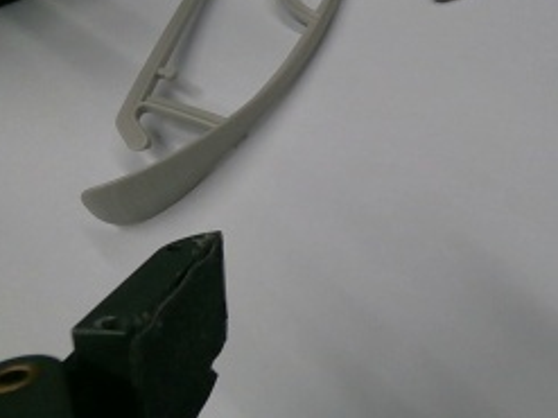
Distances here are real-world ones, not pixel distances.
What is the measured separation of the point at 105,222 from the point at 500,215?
0.177m

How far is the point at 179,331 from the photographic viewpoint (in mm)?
80

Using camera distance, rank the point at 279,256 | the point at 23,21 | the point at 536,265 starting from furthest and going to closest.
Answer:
1. the point at 23,21
2. the point at 279,256
3. the point at 536,265

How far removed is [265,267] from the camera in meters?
0.206

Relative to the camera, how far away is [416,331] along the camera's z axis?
17.4 cm

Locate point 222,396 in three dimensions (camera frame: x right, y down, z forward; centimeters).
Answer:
(-1.9, 6.6, 17.5)

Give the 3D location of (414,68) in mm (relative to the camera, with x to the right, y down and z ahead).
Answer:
(75, -78, 266)

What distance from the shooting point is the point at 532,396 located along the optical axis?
150 mm

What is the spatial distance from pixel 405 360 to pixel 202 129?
157mm

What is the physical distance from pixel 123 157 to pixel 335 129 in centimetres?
10.9

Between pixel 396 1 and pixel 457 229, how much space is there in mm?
183

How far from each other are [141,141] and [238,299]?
9.4cm

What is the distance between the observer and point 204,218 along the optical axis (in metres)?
0.229

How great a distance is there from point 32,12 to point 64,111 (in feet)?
0.429

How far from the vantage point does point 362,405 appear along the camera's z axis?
16.2 cm

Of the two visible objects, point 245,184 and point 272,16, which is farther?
point 272,16

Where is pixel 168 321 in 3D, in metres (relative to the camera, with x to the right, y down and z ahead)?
(-0.016, 0.017, 0.076)

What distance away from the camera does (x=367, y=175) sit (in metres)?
0.225

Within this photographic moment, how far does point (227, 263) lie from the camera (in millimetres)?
211

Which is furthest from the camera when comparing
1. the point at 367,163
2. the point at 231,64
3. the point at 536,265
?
the point at 231,64

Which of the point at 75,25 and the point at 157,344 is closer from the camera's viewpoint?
the point at 157,344

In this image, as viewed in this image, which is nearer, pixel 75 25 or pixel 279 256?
pixel 279 256

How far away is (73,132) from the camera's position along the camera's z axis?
28.6 cm
